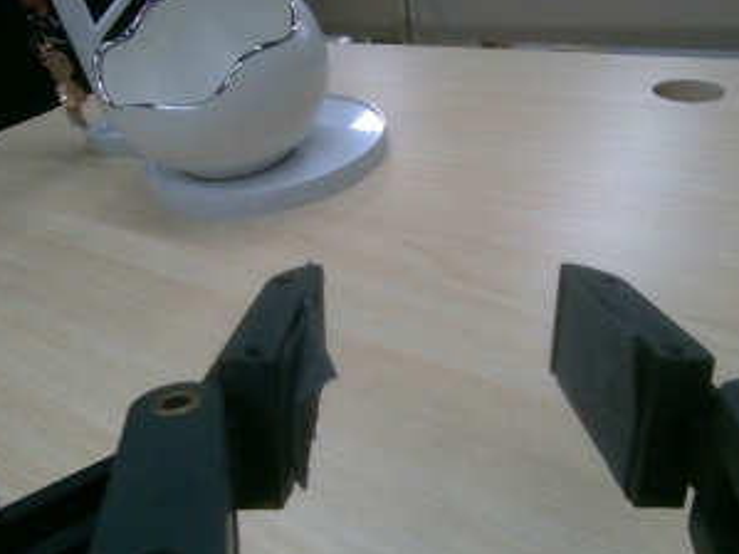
What distance separates the surface at (468, 426) from the camera? Say it as you would aloud.
eighteen centimetres
Has the surface at (359, 127) got more than 20 centimetres of space between it and the camera?
yes
I'd like the distance from the camera to the surface at (285, 204). Say it as you would aloud.
thirty-two centimetres
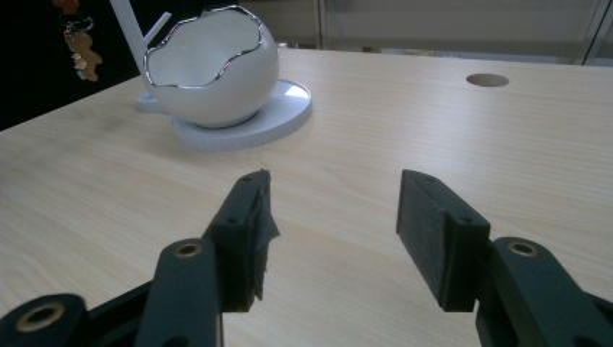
What distance separates the copper-coloured charm @ (81, 55) from the camera? Say it as you would aloud.
thirty-eight centimetres
Has the surface at (502, 100) got more than 50 centimetres of space between it and the camera?
no
I'd like the distance from the camera to the surface at (158, 65). Say it as you would aloud.
thirty-three centimetres
